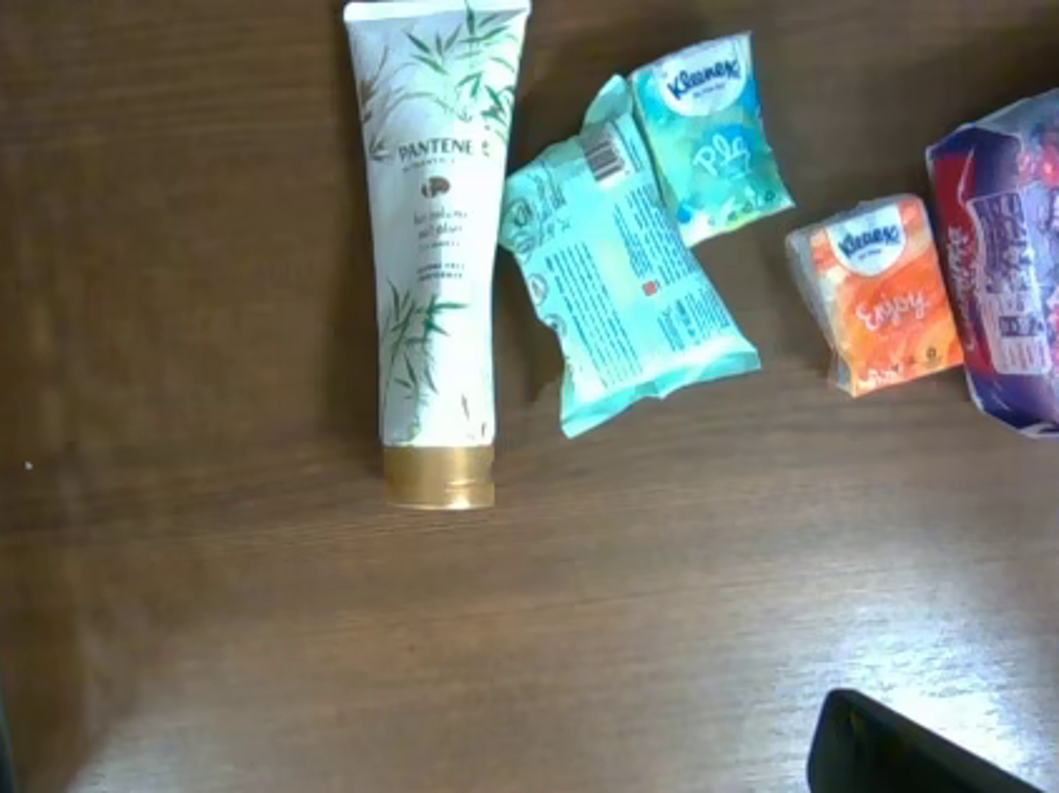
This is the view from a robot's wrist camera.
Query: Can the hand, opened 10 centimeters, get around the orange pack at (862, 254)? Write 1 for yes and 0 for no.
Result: 1
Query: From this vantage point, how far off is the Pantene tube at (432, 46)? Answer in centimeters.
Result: 32.9 centimeters.
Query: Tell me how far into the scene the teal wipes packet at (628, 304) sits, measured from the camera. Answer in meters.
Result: 0.328 meters.
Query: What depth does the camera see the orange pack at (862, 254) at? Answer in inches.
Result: 13.3 inches.
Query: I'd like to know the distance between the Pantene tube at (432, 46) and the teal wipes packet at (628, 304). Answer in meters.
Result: 0.131 meters.
